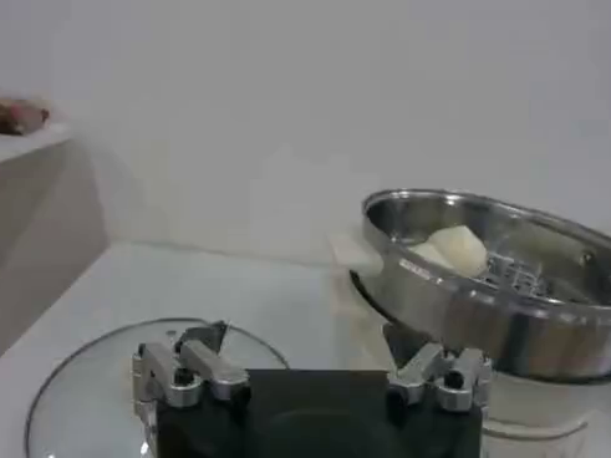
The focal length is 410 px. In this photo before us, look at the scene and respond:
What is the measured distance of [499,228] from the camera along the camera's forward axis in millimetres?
550

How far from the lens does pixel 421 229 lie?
55.2cm

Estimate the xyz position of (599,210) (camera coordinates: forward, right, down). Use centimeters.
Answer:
(72.4, 50.4, -3.1)

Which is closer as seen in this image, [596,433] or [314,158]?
[596,433]

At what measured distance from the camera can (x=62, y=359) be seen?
481mm

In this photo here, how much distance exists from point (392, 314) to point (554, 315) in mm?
129

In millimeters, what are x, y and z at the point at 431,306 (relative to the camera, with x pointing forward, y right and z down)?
(348, 105, 65)

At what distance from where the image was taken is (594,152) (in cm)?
68.3

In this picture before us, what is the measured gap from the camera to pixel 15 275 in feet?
2.696

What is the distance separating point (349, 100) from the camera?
661mm

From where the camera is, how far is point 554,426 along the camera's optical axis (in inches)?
14.69

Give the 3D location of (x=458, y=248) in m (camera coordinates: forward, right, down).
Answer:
(0.494, 0.181, 0.023)

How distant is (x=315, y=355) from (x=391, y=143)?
0.362 metres

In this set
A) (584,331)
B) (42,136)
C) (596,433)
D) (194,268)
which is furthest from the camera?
(194,268)

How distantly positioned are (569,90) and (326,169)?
0.391 metres

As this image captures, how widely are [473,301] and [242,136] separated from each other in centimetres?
48.6

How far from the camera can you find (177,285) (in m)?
0.663

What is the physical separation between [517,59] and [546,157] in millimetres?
170

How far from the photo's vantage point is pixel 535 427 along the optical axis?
370mm

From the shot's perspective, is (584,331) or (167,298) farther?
(167,298)

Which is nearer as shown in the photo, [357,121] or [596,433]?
[596,433]

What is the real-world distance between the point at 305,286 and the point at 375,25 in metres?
0.428

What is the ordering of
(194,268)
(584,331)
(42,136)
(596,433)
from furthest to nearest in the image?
(194,268) → (42,136) → (596,433) → (584,331)
